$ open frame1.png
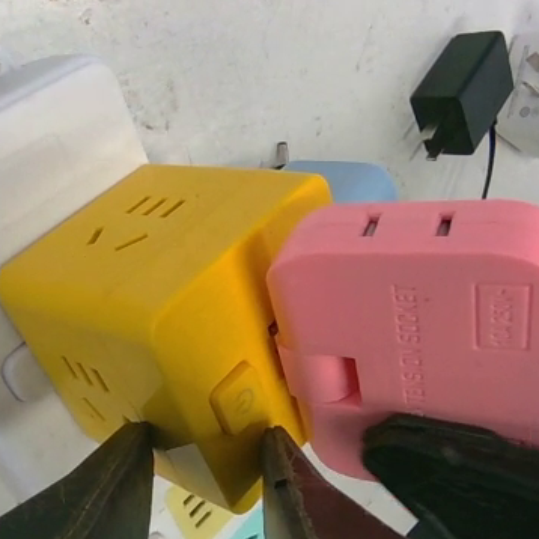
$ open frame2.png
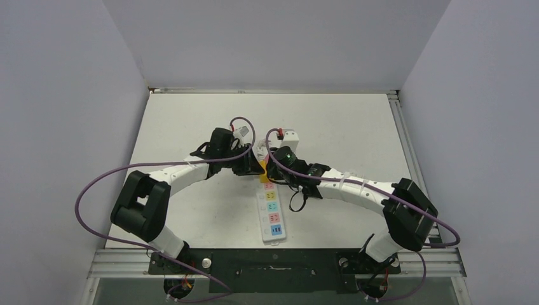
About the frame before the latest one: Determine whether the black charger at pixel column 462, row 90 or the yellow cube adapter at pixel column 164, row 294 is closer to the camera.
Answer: the yellow cube adapter
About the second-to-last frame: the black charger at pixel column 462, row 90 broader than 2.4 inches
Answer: no
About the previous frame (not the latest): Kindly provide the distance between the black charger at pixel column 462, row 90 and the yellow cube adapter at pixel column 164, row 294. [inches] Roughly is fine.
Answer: around 9 inches
